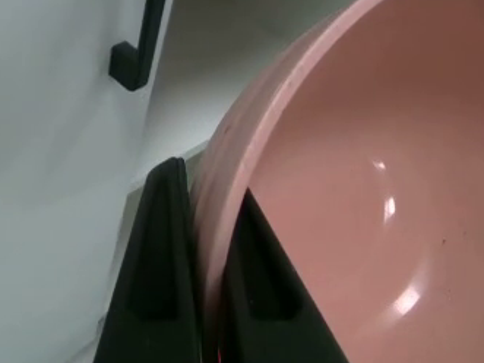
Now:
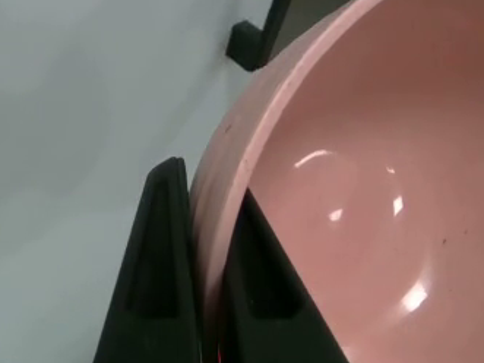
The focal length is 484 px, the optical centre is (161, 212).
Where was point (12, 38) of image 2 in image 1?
out of view
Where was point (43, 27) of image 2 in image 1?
out of view
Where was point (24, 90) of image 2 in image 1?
out of view
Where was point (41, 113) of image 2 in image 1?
out of view
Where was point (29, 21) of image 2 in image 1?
out of view
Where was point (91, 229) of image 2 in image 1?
out of view
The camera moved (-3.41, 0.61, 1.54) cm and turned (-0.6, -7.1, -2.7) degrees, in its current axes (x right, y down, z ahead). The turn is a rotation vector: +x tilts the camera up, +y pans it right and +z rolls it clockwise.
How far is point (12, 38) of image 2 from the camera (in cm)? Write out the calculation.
In image 1: out of view, so can't triangulate
Depth ≈ 14.8 cm
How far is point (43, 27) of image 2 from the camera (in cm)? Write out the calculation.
In image 1: out of view, so can't triangulate
Depth ≈ 15.2 cm
